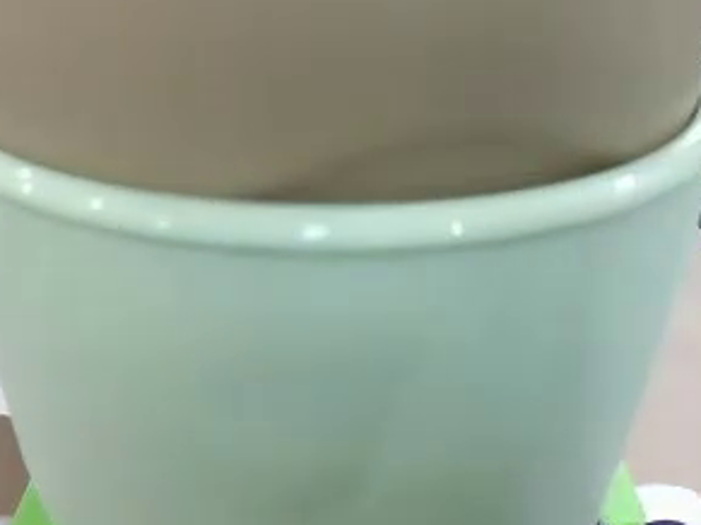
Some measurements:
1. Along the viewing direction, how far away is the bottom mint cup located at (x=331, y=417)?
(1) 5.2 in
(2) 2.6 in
2
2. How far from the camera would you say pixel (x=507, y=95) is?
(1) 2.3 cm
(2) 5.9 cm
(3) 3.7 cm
2
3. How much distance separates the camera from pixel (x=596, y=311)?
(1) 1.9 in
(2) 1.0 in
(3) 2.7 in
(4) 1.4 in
3
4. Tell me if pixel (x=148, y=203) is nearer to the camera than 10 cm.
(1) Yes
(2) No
1
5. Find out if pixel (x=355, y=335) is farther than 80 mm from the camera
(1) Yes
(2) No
2
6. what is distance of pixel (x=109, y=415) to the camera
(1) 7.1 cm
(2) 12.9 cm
1
